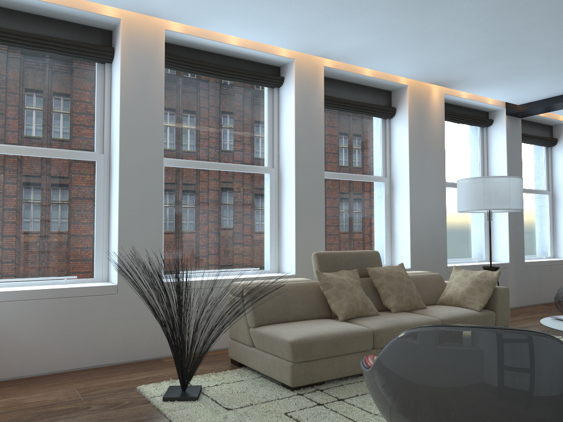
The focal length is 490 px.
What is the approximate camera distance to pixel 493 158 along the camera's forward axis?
7494mm

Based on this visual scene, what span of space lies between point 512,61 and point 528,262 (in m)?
3.49

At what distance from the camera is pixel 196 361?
11.0 ft

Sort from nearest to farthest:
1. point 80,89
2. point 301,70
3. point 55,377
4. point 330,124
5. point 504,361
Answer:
1. point 504,361
2. point 55,377
3. point 80,89
4. point 301,70
5. point 330,124

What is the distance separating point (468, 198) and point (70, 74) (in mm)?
4242

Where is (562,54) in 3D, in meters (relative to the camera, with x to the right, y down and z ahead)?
(2.96, -1.65, 5.14)

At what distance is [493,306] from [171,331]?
10.2 feet

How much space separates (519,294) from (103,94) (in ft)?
20.9

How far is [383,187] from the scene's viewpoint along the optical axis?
6371mm

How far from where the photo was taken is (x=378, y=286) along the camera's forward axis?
4.50 metres

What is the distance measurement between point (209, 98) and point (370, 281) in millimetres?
2497

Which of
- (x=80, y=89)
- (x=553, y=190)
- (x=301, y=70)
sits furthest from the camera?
(x=553, y=190)

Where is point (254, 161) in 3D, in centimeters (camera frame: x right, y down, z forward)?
(-30, -55, 538)

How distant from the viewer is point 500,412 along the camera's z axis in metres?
1.41

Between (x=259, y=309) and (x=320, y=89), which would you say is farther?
(x=320, y=89)

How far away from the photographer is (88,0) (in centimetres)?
394

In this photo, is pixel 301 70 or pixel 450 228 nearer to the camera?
pixel 301 70

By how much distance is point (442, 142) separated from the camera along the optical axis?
6.53 meters

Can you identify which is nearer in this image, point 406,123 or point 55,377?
point 55,377

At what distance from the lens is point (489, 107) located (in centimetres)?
733

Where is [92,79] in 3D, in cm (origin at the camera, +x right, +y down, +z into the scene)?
(-174, -121, 450)

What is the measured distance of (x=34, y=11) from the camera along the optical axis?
4.14 meters

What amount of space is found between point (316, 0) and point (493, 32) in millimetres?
1827
